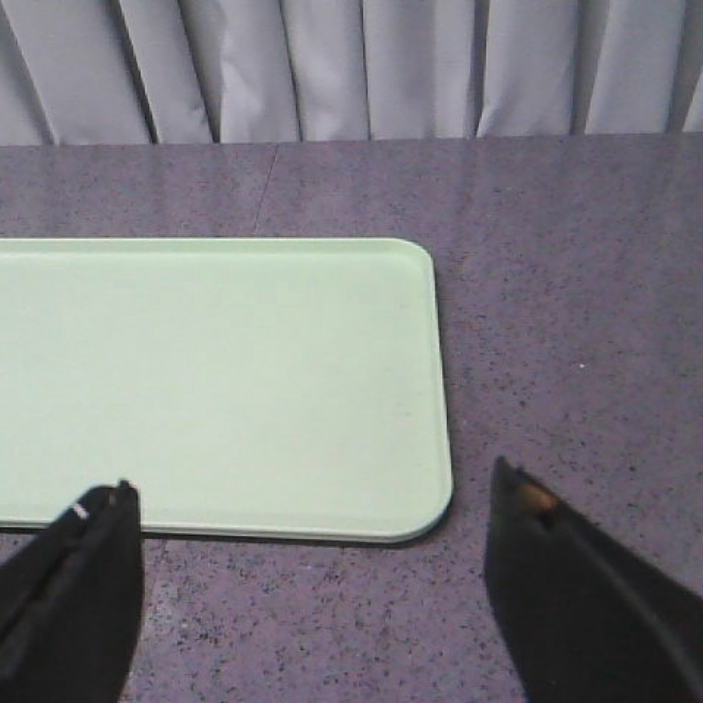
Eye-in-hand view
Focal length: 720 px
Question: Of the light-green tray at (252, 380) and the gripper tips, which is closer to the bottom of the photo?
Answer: the gripper tips

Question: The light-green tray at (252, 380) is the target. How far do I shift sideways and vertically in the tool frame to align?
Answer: left 1.2 inches; down 4.3 inches

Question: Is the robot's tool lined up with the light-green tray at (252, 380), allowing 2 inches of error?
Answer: no

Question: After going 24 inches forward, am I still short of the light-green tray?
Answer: no

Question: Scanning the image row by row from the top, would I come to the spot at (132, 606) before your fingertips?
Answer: no

